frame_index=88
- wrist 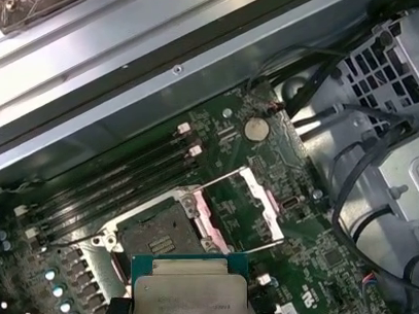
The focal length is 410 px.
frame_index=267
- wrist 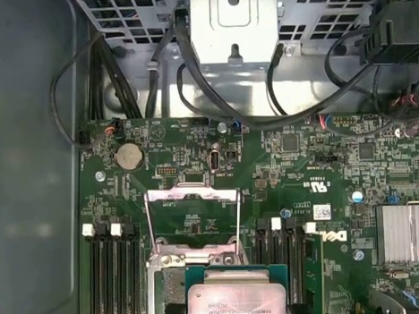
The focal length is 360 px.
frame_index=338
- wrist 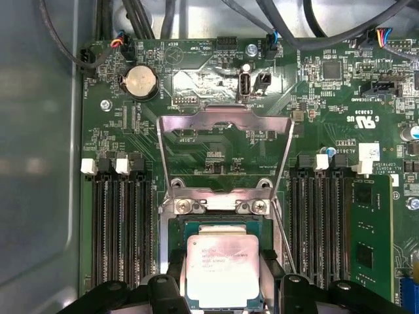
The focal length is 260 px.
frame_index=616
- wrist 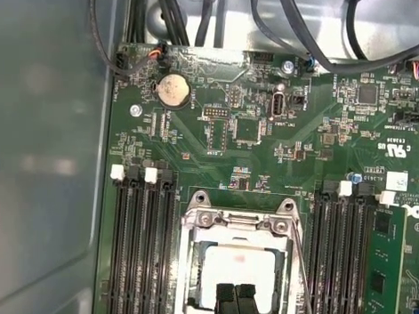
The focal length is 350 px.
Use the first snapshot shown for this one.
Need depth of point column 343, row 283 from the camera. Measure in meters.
0.346
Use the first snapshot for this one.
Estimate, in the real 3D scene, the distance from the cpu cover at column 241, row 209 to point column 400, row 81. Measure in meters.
0.151
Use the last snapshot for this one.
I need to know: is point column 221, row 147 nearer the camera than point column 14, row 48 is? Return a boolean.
false
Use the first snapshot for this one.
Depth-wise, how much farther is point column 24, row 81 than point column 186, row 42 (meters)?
0.160
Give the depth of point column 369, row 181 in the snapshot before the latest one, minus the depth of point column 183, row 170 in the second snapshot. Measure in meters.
-0.132
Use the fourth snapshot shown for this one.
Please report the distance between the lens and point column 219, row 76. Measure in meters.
0.226
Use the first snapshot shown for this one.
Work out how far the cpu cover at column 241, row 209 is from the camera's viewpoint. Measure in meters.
0.343
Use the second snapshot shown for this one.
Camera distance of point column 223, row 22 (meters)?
0.200
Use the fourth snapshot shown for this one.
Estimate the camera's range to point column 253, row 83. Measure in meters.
0.225
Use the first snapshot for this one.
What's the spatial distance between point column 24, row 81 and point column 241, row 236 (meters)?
0.238
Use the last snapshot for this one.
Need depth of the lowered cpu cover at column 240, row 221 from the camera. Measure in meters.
0.216
